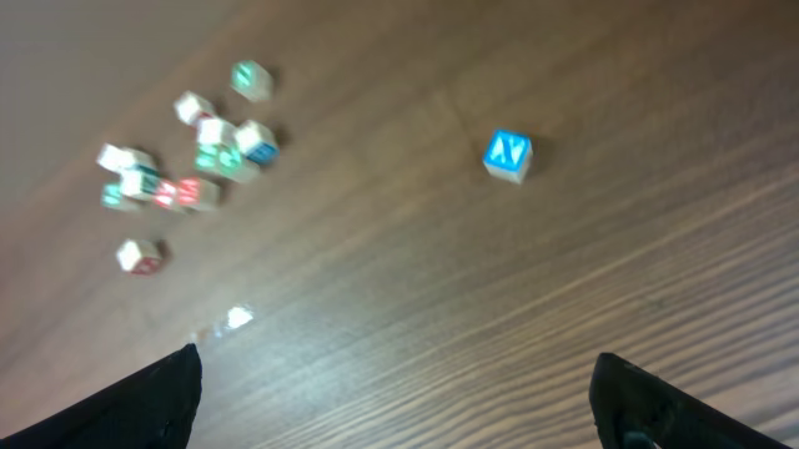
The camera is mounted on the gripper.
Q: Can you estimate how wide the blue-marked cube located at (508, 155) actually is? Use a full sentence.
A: The span of the blue-marked cube located at (508, 155) from edge to edge is 3.5 cm.
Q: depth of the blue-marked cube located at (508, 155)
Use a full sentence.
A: From the lens, the blue-marked cube located at (508, 155) is about 32.6 cm away.
